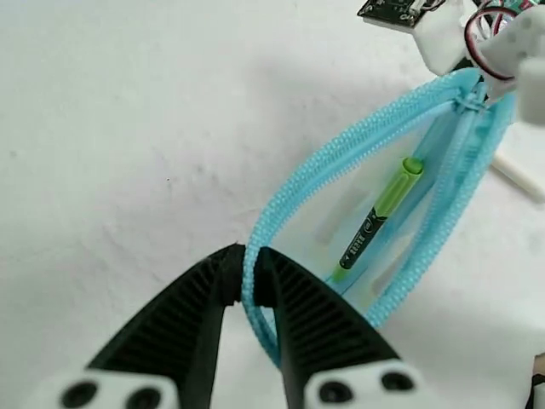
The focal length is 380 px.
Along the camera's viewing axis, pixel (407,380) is 0.076 m out.
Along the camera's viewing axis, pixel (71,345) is 0.302 m out.
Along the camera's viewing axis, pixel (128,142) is 0.321 m out.
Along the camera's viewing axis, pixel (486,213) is 0.295 m out.
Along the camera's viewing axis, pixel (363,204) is 0.300 m out.
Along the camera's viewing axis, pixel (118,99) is 0.326 m out.
